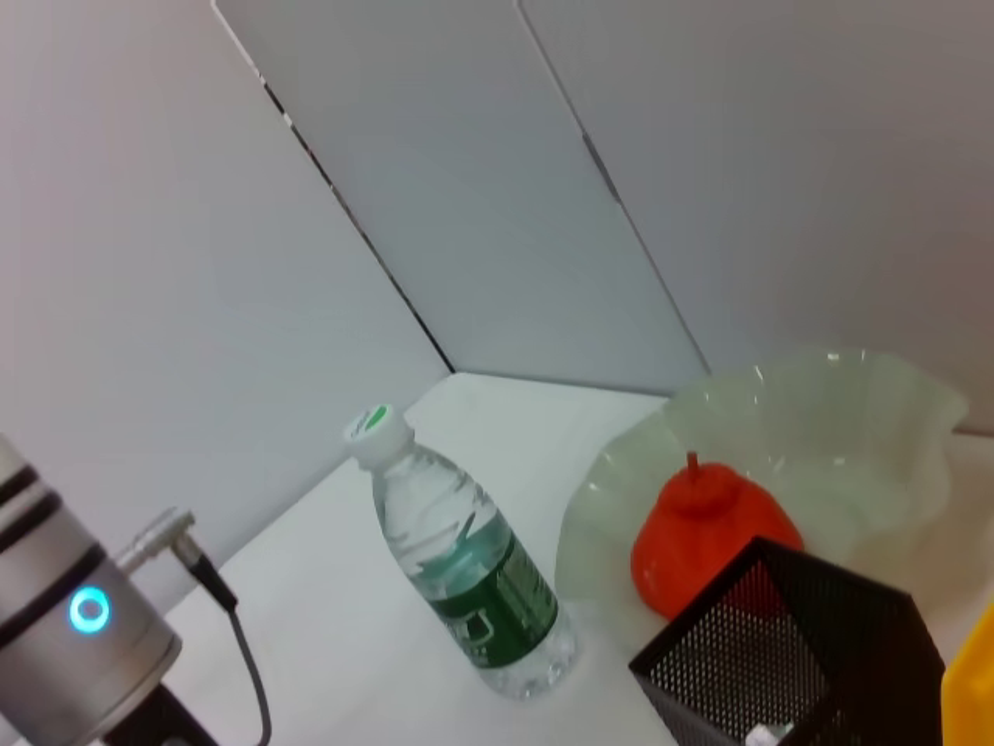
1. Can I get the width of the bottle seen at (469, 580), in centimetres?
I'd say 6 centimetres.
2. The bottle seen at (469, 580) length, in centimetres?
Looks like 18 centimetres.
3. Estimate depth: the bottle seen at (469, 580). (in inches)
I'd estimate 19 inches.
